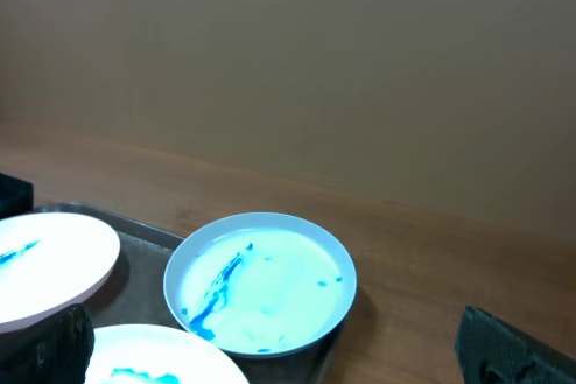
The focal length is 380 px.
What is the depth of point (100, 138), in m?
0.79
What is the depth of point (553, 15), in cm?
44.5
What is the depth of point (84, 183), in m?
0.59
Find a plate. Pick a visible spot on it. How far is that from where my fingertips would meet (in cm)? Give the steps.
Where the fingertips would meet: pixel (274, 323), depth ≈ 9.5 cm
Plate: pixel (261, 273), depth ≈ 38.7 cm
Ahead = object depth − fingertip depth = 38.7 − 9.5 = 29.2 cm
Right of the fingertips ≈ -1.4 cm
Down from the fingertips ≈ 5.7 cm
Straight-line distance = √(ahead² + right² + down²) = √(29.2² + (-1.4)² + 5.7²) = 29.8 cm
